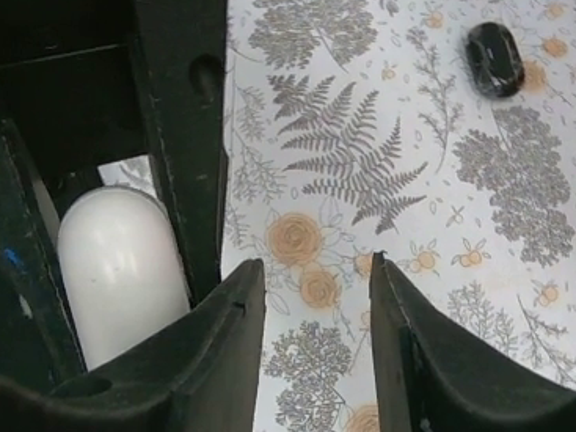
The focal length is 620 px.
From the lens, the spot at pixel (245, 148) is about 48.0 cm away.
The depth of the spot at pixel (200, 308) is 10.9 cm.
The camera is separated from the spot at pixel (218, 404) by 8.9 cm.
Of the spot at pixel (116, 195) and the spot at pixel (504, 131), the more distant from the viewpoint is the spot at pixel (504, 131).
